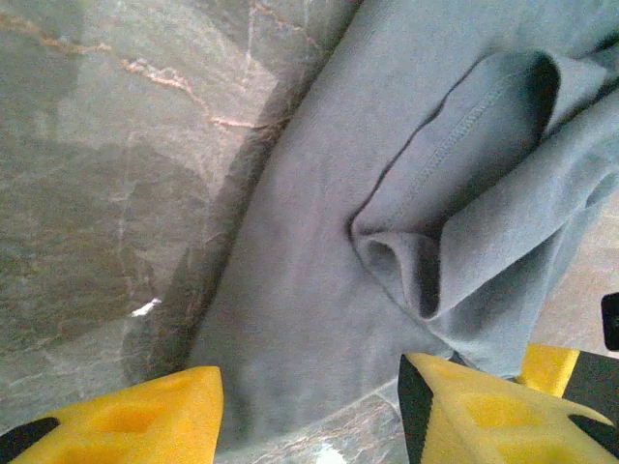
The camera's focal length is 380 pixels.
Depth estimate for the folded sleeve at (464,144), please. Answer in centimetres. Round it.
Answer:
Around 16 cm.
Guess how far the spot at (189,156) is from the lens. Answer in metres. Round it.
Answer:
0.10 m or so.
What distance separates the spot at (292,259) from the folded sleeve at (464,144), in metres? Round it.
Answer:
I'd say 0.09 m.
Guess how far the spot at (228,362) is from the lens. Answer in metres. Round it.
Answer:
I'd say 0.12 m.
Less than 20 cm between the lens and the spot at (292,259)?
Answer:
yes
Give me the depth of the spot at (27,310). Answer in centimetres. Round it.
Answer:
The camera is 9 cm from the spot at (27,310).
